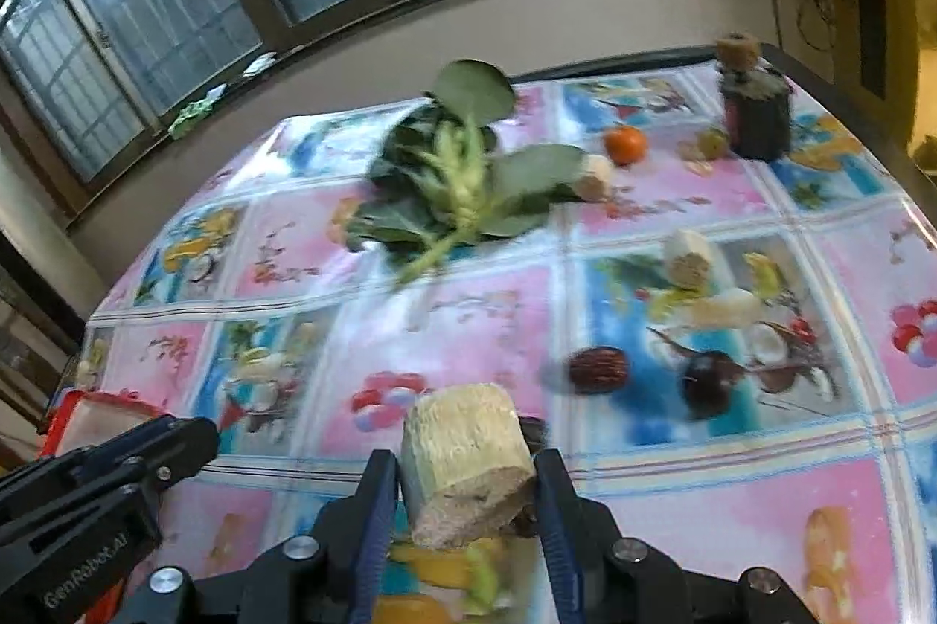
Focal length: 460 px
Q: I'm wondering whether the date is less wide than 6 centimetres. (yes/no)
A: yes
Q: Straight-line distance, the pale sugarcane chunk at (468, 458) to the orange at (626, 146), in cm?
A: The distance is about 26.5 centimetres.
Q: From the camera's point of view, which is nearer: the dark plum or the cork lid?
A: Closer: the dark plum
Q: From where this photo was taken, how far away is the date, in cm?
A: It's 18.3 centimetres away.
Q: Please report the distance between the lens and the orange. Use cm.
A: 27.8 centimetres.
